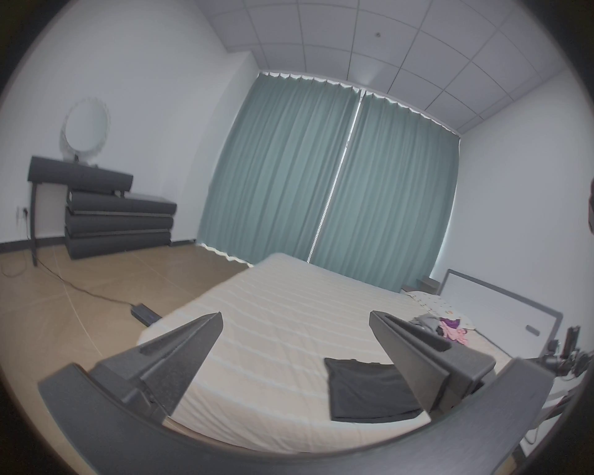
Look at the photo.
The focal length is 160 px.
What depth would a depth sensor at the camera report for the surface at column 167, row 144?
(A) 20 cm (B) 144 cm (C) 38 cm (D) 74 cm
B
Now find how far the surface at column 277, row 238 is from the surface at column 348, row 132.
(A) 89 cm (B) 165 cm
B
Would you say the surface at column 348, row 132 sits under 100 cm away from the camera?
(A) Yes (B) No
B
